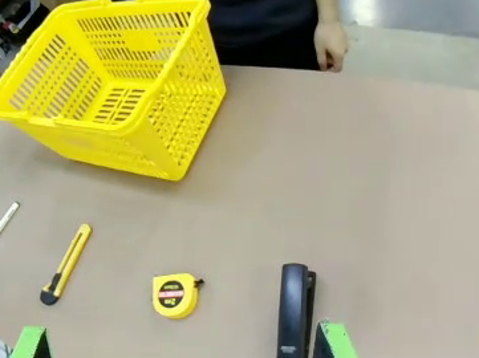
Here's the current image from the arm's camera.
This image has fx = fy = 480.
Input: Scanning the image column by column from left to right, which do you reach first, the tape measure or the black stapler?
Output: the tape measure
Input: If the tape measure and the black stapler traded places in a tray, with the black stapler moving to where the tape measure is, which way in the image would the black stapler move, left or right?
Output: left
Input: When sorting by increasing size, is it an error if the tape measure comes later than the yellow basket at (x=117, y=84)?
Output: yes
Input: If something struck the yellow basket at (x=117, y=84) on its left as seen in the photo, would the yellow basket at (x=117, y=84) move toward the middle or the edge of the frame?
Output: the middle
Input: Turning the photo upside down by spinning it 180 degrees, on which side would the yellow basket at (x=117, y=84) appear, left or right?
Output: right
